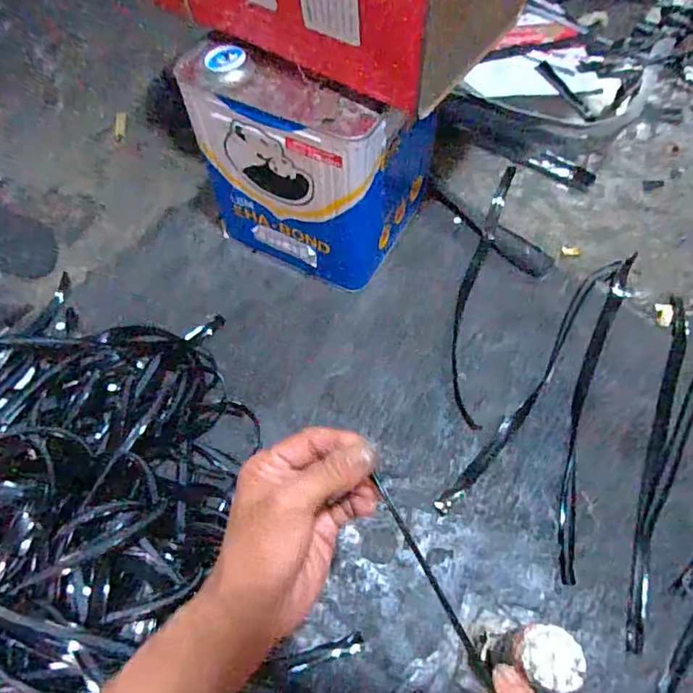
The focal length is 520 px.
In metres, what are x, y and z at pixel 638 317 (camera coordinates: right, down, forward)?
(0.387, -0.039, 0.696)

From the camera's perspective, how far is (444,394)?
661mm

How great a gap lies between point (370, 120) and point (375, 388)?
0.312m

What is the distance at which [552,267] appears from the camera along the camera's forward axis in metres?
0.724

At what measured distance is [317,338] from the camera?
68.9 cm

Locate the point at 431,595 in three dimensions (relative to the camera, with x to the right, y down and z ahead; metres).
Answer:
(0.090, 0.264, 0.555)

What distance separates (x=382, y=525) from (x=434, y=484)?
0.255 feet

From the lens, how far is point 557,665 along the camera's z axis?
39.4cm

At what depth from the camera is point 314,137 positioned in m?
0.515

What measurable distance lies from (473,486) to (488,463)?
35 mm

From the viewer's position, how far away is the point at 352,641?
0.535 meters

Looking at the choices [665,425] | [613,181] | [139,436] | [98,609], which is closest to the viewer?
[98,609]

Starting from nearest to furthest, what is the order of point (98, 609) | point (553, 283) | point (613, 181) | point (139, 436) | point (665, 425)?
1. point (98, 609)
2. point (139, 436)
3. point (665, 425)
4. point (553, 283)
5. point (613, 181)

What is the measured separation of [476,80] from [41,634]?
99.1 cm

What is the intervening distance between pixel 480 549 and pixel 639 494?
197 millimetres

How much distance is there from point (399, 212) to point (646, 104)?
0.546 metres

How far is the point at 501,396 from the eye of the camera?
25.74 inches

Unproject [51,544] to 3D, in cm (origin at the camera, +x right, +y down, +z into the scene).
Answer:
(-27.5, 18.4, 48.9)

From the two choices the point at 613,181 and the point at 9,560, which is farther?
the point at 613,181

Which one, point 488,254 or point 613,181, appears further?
point 613,181

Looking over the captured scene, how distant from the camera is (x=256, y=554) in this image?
0.917 feet

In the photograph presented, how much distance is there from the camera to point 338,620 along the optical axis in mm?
540

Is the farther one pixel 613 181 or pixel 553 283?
pixel 613 181
